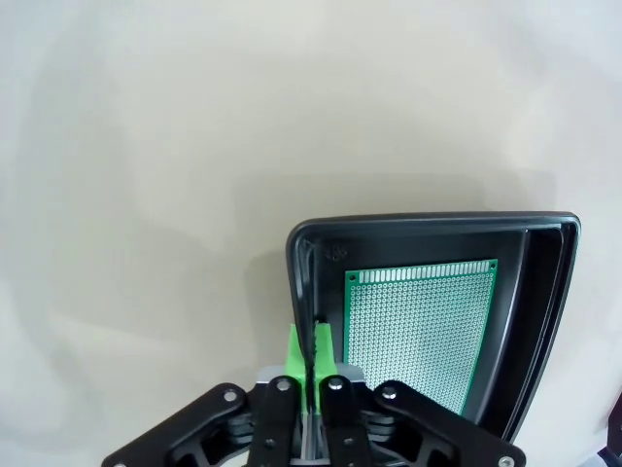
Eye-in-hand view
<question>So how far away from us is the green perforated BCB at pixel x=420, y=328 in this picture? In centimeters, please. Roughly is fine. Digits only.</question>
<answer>17</answer>
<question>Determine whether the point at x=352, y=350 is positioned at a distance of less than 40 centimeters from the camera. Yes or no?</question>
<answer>yes</answer>
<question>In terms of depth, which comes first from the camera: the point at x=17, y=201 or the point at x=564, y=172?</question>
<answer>point at x=17, y=201</answer>
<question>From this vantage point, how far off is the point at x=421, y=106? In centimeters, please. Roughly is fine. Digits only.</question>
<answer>14</answer>
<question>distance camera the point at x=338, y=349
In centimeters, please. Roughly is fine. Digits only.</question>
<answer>16</answer>
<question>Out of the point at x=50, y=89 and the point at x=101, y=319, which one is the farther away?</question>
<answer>point at x=101, y=319</answer>
